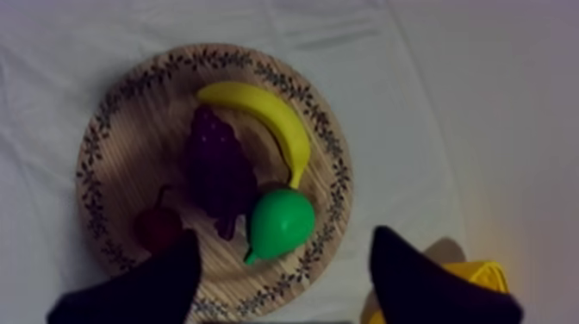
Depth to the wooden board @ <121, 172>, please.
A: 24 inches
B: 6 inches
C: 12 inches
C: 12 inches

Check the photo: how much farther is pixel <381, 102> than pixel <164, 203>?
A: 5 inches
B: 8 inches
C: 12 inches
A: 5 inches

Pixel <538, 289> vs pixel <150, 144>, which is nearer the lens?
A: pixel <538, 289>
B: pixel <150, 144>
B: pixel <150, 144>

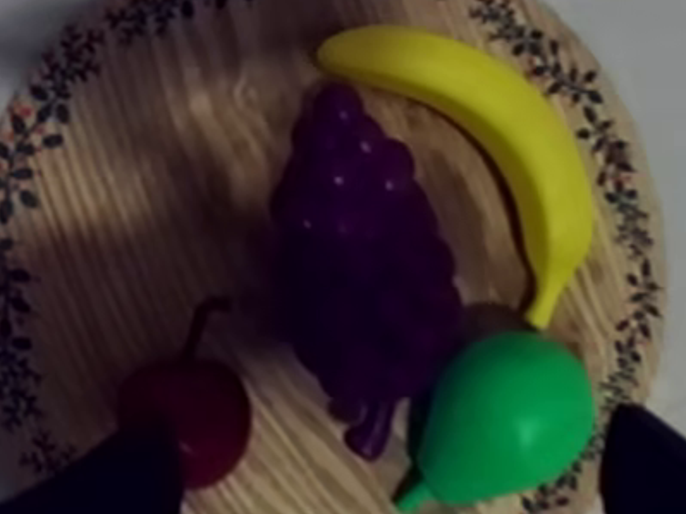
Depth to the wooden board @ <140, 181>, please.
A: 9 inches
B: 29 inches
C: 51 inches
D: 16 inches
A: 9 inches

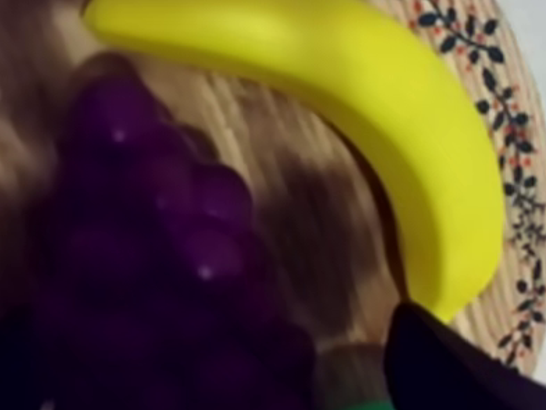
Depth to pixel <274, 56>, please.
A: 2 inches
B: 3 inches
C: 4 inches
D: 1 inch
C: 4 inches

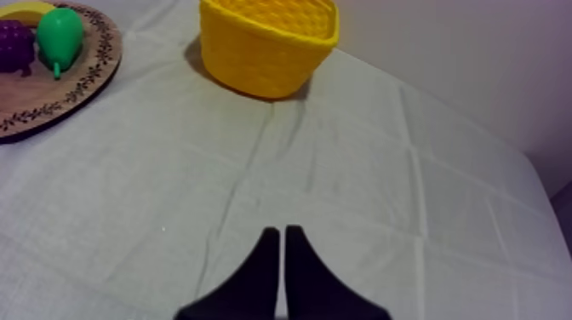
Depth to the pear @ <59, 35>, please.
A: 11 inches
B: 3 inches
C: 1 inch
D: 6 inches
A: 11 inches

